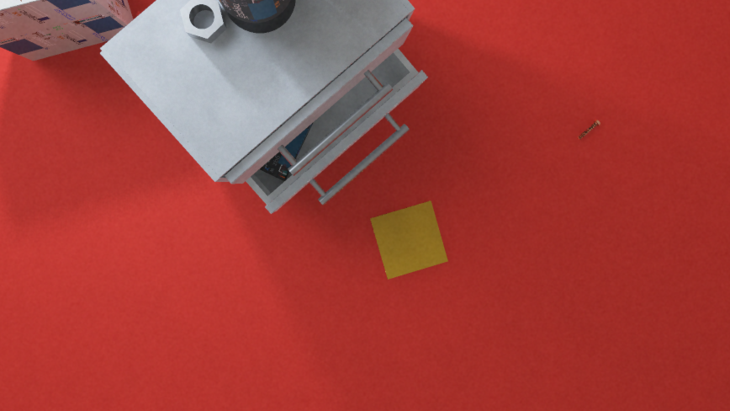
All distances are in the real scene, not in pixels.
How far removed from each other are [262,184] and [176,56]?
0.232 metres

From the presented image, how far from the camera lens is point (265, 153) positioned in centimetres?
62.4

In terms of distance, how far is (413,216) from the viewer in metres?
0.918

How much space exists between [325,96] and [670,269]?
67.0cm

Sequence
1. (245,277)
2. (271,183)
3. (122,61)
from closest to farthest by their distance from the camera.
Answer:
(122,61), (271,183), (245,277)

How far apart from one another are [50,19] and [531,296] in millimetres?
791

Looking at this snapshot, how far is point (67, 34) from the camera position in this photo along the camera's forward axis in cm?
80.7

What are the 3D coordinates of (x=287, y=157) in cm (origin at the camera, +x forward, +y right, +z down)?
(66.3, -8.8, -5.4)

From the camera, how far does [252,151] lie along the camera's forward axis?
24.50 inches

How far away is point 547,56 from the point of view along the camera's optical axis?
926 millimetres

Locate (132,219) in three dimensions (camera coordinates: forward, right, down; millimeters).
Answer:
(894, -355, 21)

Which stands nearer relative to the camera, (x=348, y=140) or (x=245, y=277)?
(x=348, y=140)

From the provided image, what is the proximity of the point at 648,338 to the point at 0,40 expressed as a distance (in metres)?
1.049

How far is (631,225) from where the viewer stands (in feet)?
3.105

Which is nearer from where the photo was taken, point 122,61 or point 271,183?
point 122,61

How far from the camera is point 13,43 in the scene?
0.786m

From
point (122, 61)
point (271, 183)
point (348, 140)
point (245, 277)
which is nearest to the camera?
point (122, 61)

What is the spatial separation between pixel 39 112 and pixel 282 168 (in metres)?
0.405

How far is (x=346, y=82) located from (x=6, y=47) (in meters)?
0.501

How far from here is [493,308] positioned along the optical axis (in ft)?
3.074

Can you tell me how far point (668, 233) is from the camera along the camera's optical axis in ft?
3.120

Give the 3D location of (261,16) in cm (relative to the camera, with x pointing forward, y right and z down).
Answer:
(55.0, -9.7, -17.7)
